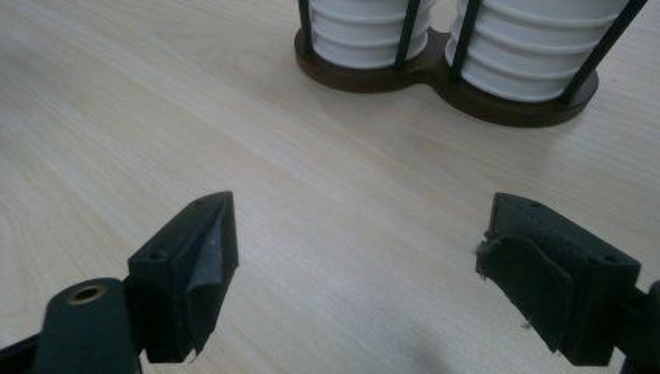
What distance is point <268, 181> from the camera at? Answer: Roughly 7.4 inches.
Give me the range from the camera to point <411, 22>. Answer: Around 7.9 inches.
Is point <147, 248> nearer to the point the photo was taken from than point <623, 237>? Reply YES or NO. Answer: YES
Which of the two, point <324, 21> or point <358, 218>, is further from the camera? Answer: I think point <324, 21>.
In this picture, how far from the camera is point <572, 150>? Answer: 7.5 inches, roughly.
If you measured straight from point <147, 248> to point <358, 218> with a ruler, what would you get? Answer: I'd say 4.5 inches.
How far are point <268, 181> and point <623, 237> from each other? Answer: Around 6.9 inches.
